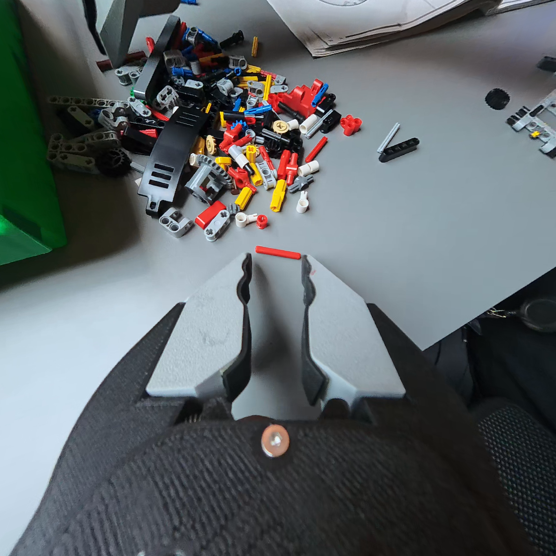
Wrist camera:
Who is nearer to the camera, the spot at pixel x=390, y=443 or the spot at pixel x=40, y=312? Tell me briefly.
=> The spot at pixel x=390, y=443, I think.
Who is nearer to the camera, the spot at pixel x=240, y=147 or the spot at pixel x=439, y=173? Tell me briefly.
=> The spot at pixel x=240, y=147, I think.
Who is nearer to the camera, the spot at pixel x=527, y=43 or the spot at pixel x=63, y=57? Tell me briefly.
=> The spot at pixel x=63, y=57, I think.
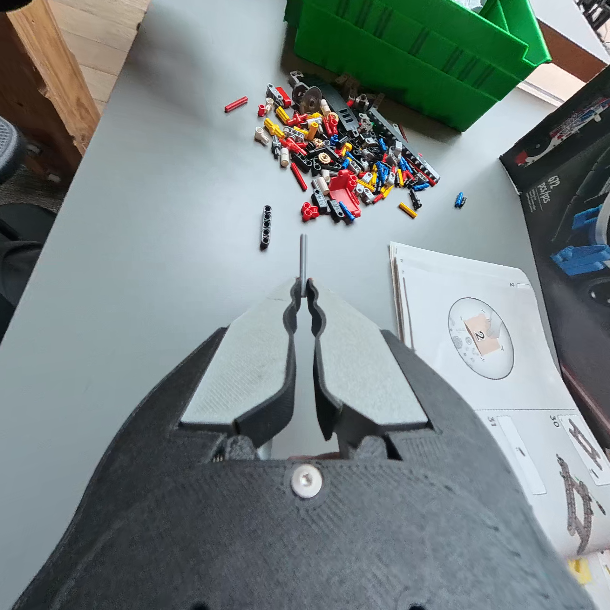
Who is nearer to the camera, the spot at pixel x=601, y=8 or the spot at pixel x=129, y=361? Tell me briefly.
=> The spot at pixel x=129, y=361, I think.
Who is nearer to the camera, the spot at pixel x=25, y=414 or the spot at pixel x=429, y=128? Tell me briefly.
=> The spot at pixel x=25, y=414, I think.
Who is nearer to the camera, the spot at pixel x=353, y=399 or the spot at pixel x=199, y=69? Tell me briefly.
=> The spot at pixel x=353, y=399, I think.
